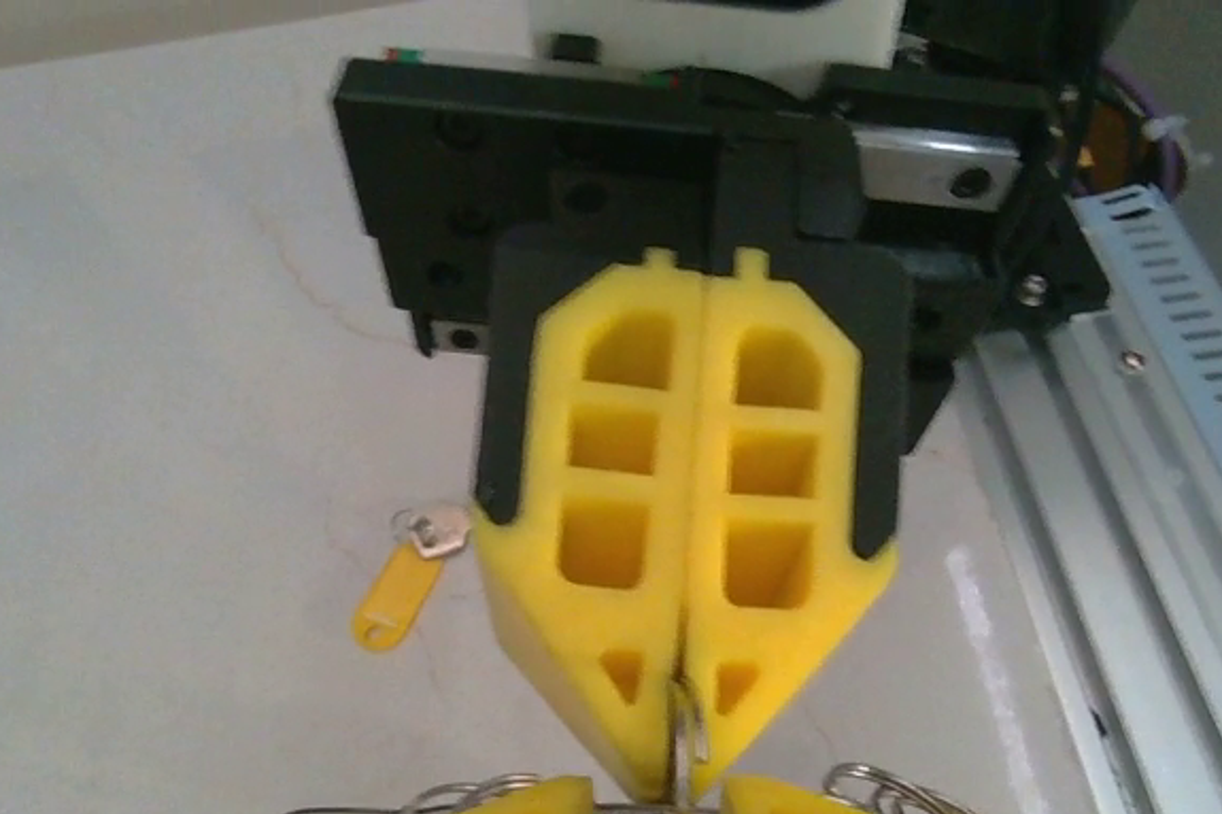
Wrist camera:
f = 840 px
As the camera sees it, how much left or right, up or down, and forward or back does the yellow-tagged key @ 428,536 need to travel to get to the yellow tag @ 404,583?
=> Left 0.7 cm, down 1.8 cm, back 1.1 cm.
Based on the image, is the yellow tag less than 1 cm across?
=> No.
